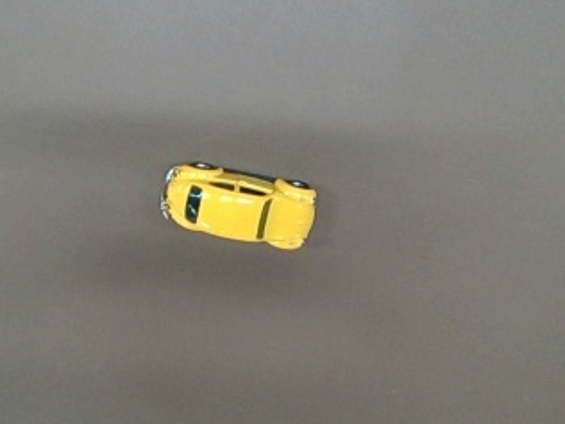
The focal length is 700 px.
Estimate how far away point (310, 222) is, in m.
0.495
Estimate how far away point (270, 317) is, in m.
0.531
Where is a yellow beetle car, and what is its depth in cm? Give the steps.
Pixel: (222, 201)
Opposite edges: (162, 190), (313, 219)
Size in the image = √((313 − 162)² + (219 − 190)²) = 154 px
Real size ≈ 10.8 cm
Distance = focal length × real size ÷ size in the image = 700 × 10.8 ÷ 154 = 49.1 cm
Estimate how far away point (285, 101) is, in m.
0.489
